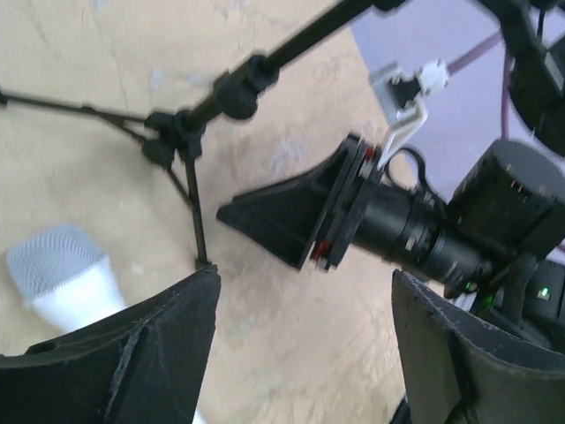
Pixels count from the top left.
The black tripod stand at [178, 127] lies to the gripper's left.
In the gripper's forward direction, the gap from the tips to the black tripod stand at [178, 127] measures 13.0 cm.
